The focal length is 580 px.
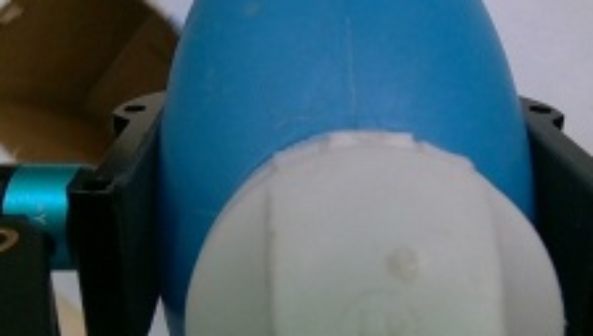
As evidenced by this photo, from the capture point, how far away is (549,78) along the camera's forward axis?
41.7 centimetres

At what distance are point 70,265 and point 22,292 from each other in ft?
0.063

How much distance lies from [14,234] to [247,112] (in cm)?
3.4

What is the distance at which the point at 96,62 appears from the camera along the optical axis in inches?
15.55

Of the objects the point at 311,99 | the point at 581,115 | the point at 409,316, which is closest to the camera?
the point at 409,316

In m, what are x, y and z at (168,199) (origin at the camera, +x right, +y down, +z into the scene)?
(-0.020, 0.005, 0.088)

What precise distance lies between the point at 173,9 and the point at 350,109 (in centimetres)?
37.9

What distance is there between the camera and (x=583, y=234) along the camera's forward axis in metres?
0.081

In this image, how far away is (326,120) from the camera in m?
0.077

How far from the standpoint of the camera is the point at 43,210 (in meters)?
0.079

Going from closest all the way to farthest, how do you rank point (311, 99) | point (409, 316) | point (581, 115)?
point (409, 316)
point (311, 99)
point (581, 115)

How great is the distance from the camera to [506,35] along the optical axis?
0.416m

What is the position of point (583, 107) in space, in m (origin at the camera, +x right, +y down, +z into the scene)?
(0.208, -0.045, 0.418)

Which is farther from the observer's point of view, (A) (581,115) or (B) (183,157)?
(A) (581,115)

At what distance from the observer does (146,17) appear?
414mm

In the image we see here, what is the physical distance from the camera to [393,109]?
0.078 m

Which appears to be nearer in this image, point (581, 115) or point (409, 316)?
point (409, 316)

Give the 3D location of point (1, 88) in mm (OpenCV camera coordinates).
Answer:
(-162, -44, 308)

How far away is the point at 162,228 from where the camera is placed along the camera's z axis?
89 millimetres

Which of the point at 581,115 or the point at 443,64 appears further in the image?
the point at 581,115

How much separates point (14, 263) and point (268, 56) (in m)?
0.042
